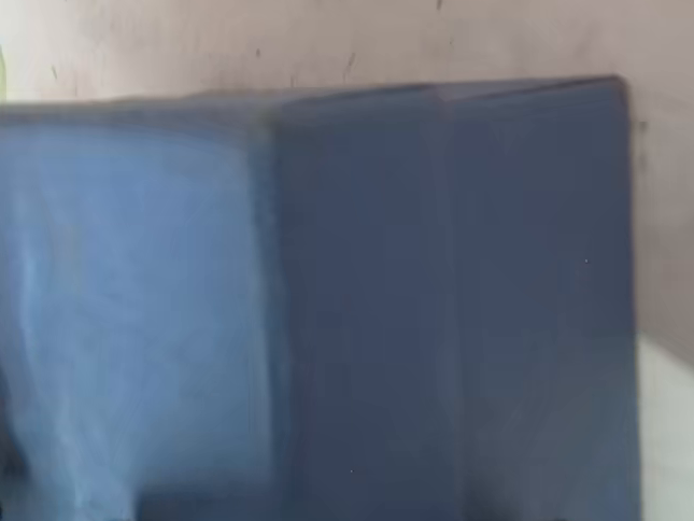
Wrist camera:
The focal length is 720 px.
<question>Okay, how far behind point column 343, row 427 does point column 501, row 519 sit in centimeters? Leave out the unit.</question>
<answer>2.2</answer>
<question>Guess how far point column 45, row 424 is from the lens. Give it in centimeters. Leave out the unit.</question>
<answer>11.9</answer>
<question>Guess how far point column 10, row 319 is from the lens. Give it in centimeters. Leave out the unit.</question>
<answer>12.6</answer>
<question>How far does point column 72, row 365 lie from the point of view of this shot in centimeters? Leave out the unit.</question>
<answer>10.7</answer>
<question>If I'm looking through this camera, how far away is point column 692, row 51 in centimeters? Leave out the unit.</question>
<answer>10.5</answer>
